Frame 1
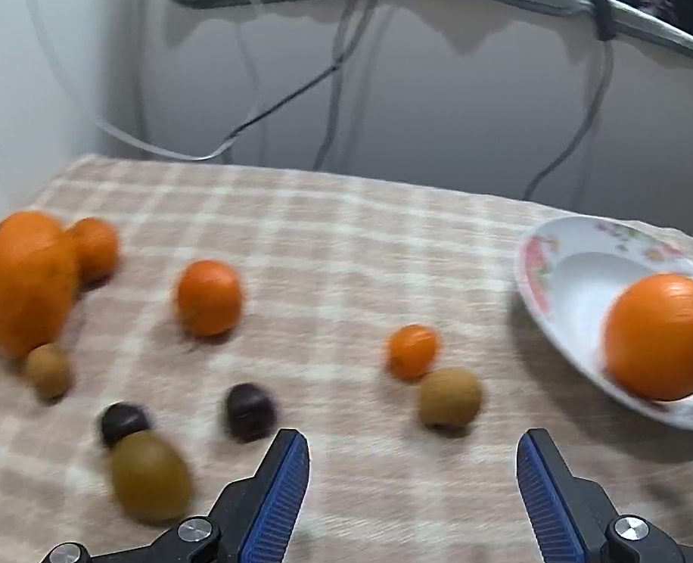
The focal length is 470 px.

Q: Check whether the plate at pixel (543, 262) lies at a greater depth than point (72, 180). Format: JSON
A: {"result": false}
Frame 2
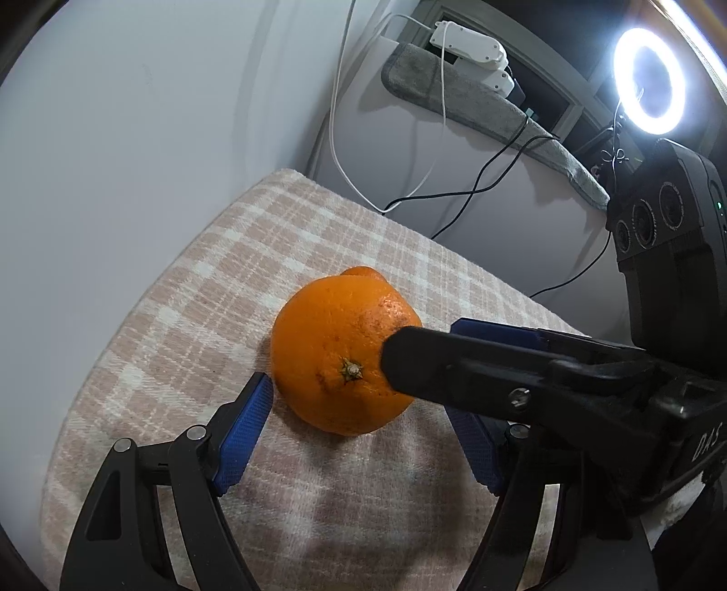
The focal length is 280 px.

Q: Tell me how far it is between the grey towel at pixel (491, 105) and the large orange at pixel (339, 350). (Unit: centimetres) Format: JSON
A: {"result_cm": 39.7}
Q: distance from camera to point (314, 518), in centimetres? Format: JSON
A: {"result_cm": 9.6}
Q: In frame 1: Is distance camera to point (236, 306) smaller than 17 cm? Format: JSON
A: {"result": false}
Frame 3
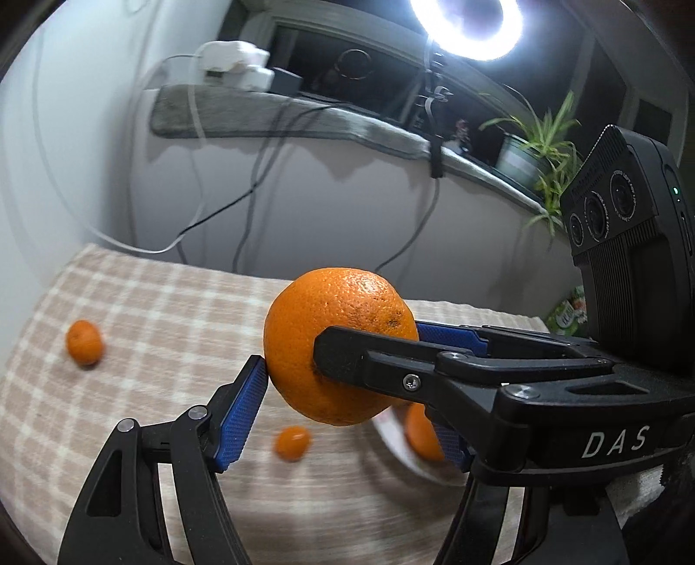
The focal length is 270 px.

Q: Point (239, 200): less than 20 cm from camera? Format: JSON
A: {"result": false}
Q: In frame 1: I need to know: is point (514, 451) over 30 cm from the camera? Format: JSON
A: {"result": false}
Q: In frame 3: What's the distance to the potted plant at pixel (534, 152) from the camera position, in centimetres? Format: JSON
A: {"result_cm": 41.4}
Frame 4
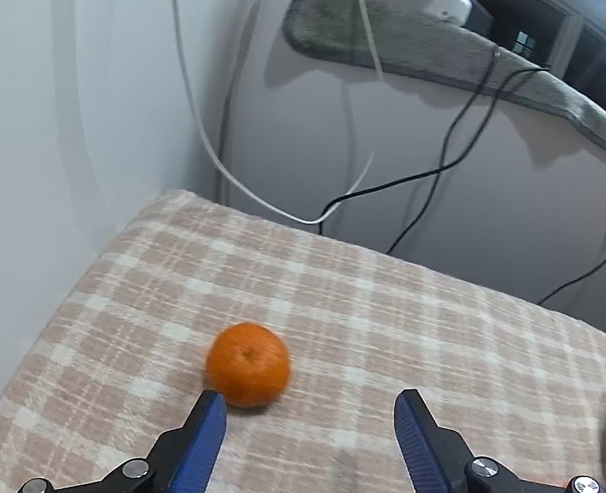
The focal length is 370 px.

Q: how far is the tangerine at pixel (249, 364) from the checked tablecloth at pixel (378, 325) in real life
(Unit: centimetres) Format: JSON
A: {"result_cm": 10.1}
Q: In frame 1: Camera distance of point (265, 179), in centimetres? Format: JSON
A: {"result_cm": 35.3}
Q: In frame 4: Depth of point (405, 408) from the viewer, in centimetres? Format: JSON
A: {"result_cm": 10.1}
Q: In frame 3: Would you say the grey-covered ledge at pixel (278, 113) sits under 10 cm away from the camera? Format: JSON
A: {"result": false}
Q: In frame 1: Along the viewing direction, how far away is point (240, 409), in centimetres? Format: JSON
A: {"result_cm": 18.3}
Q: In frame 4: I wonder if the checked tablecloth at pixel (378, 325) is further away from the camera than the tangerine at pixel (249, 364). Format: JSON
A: {"result": true}
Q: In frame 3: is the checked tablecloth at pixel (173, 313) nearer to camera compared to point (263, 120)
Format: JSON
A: {"result": true}
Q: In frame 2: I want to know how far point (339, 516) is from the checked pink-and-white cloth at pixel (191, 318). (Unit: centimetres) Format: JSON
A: {"result_cm": 12.7}
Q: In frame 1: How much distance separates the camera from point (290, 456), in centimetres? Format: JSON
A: {"result_cm": 10.6}
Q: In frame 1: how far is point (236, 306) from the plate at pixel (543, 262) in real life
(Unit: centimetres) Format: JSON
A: {"result_cm": 17.8}
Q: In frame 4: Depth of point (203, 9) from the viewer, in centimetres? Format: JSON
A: {"result_cm": 24.6}
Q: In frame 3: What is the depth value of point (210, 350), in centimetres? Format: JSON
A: {"result_cm": 21.1}
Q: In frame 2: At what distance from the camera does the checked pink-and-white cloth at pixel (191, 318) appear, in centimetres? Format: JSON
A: {"result_cm": 13.4}
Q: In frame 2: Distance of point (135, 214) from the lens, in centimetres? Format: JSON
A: {"result_cm": 9.6}
